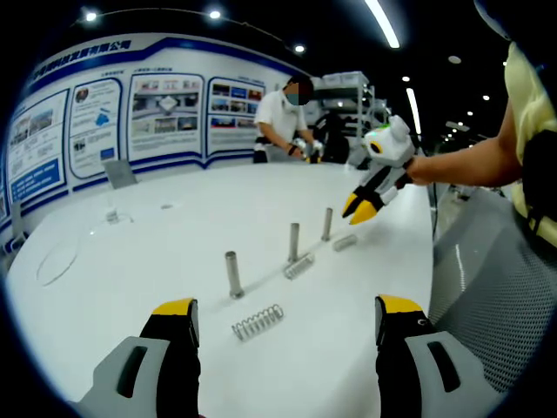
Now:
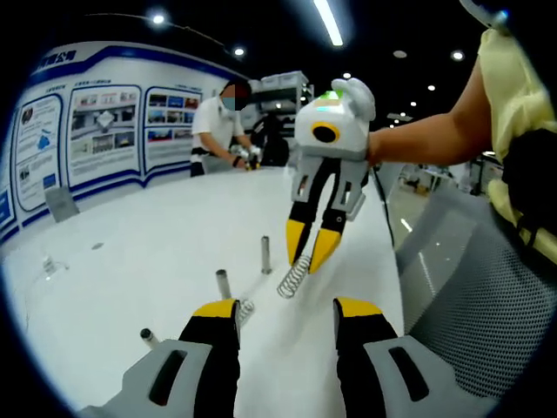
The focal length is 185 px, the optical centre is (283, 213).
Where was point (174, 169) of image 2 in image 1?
[236, 155]
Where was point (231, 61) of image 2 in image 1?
[292, 57]
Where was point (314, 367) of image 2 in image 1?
[355, 309]
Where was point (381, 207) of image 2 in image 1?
[430, 212]
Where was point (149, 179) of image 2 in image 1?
[210, 162]
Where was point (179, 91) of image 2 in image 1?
[242, 82]
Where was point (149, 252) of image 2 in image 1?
[221, 215]
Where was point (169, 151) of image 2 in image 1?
[232, 138]
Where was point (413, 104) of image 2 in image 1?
[470, 113]
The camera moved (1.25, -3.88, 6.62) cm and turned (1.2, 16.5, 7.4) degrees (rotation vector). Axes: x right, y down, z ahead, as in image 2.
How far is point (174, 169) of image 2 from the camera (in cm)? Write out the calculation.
Same point in image 1: (236, 155)
Lens distortion: too large to triangulate
Depth by eye ≈ 209.8 cm
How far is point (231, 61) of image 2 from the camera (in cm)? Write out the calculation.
Same point in image 1: (292, 57)
Lens distortion: too large to triangulate
Depth by eye ≈ 237.5 cm
